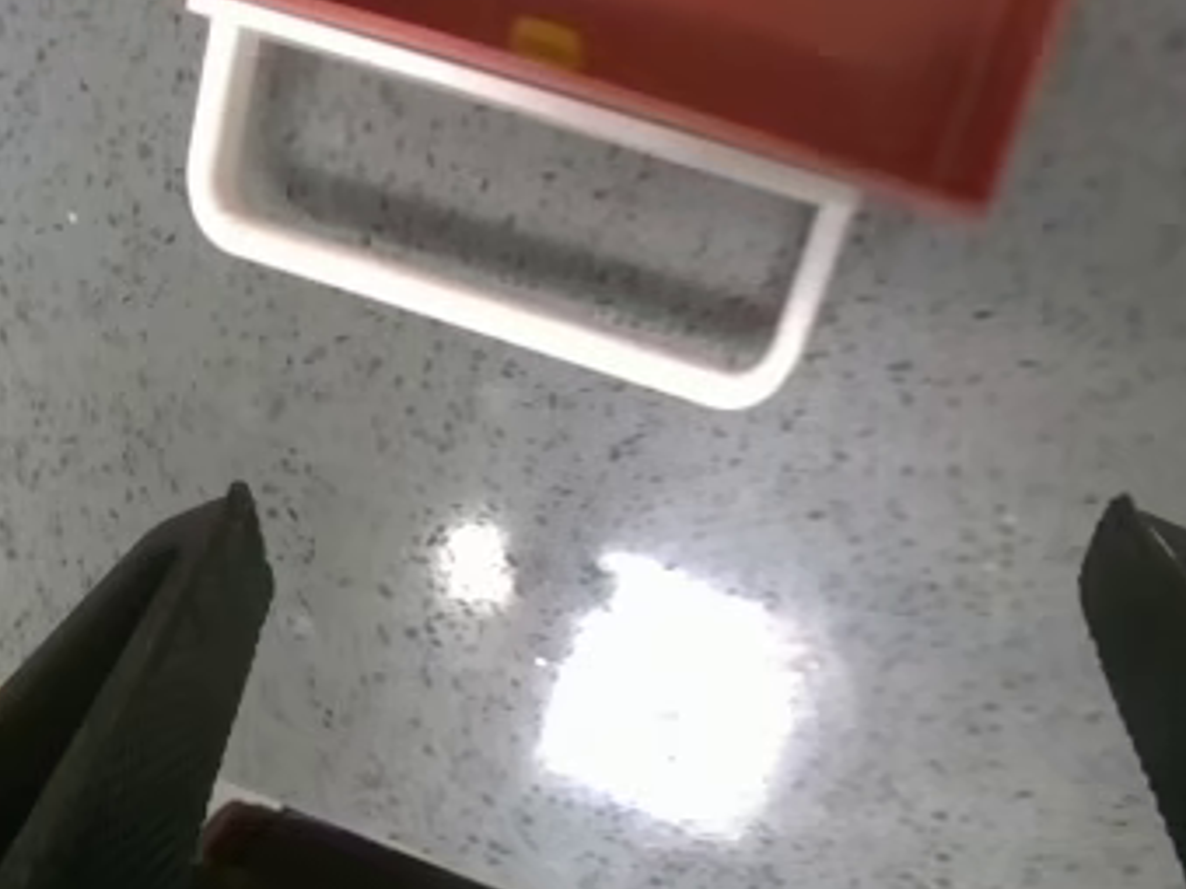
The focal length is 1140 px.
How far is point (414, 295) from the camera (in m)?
0.263
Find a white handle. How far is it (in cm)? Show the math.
Position in the image: (257, 239)
Edges: (197, 110), (818, 307)
Apparent size = √((818 - 197)² + (307 - 110)²) = 651 px
Actual size ≈ 14.8 cm
Distance from the camera = focal length × actual size / apparent size = 1140 × 14.8 / 651 = 25.9 cm
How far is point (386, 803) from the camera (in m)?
0.347
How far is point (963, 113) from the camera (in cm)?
26.5
